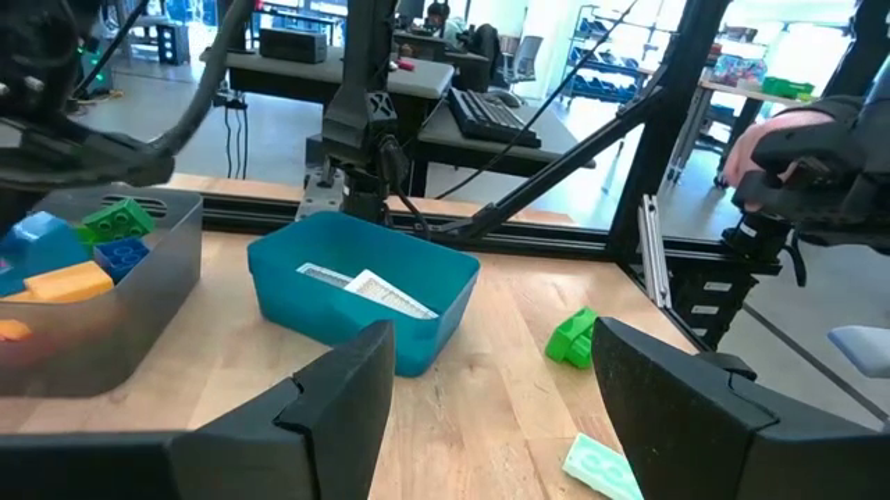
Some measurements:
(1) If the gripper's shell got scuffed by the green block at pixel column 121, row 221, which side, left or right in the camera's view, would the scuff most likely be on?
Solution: Left.
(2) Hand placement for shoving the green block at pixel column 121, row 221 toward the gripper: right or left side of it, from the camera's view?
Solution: Left.
